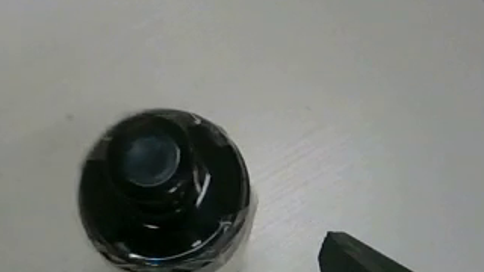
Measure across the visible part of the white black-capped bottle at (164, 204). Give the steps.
Physical size ≈ 5.8 cm
Endpoints: (80, 179), (248, 230)
Size in pixels = √((248 - 80)² + (230 - 179)²) = 176 px
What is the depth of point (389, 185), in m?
0.301
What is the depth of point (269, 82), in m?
0.321
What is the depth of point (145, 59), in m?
0.329
